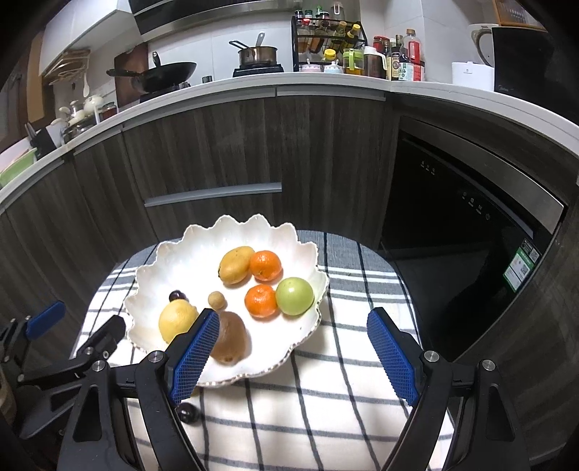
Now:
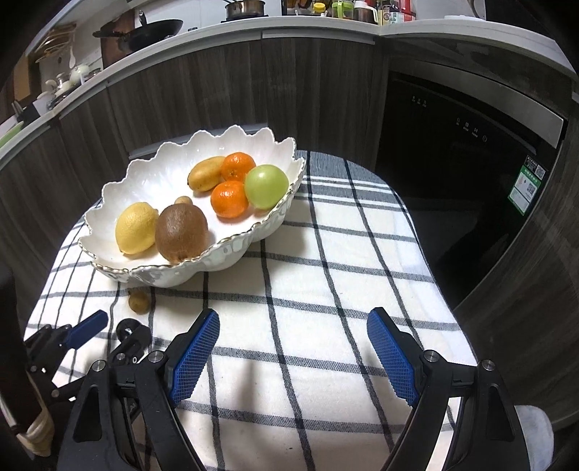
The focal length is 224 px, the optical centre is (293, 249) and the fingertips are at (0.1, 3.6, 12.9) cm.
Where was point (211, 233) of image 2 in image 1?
[248, 336]
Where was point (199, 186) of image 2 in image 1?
[230, 281]
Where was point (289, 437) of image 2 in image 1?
out of view
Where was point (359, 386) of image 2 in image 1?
[363, 447]
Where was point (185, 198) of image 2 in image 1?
[218, 294]
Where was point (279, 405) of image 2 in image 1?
[306, 462]
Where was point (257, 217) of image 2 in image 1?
[285, 319]
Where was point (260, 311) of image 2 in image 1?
[291, 398]
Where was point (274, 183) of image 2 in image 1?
[303, 298]
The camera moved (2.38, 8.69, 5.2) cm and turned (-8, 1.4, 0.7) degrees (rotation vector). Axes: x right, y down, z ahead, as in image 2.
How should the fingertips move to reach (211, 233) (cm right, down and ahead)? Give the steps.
In image 1: (248, 336)
Lens distortion: too large to triangulate
Depth by eye ≈ 24.2 cm
Right of the camera ≈ -9.3 cm
Down from the camera ≈ -1.7 cm
From the fingertips = (right, down, depth) − fingertips = (-9.3, -1.7, 24.2) − (0.1, 3.6, 12.9) = (-9.4, -5.3, 11.3) cm
Between the fingers? no
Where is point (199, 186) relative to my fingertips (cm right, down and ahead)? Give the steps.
In image 1: (230, 281)
Lens distortion: too large to triangulate
Depth by eye ≈ 27.3 cm
Right of the camera ≈ -12.5 cm
Down from the camera ≈ -8.4 cm
From the fingertips = (right, down, depth) − fingertips = (-12.5, -8.4, 27.3) − (0.1, 3.6, 12.9) = (-12.6, -12.0, 14.4) cm
Between the fingers? no
